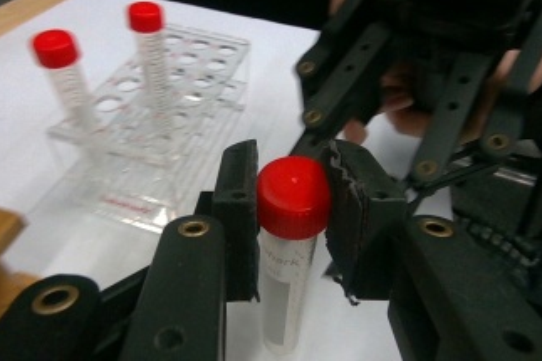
> Can you tell how far the red cap @ (54,44) is from the camera? Round it. Answer in a sentence.
Seen from the camera, the red cap @ (54,44) lies at a depth of 18 cm.
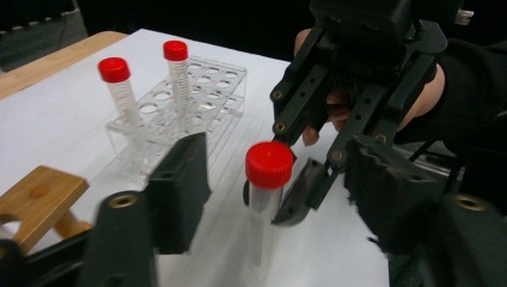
> Can you tell how far the red cap @ (269,158) is from the camera? Round it. Answer in a sentence.
Seen from the camera, the red cap @ (269,158) lies at a depth of 11 cm.
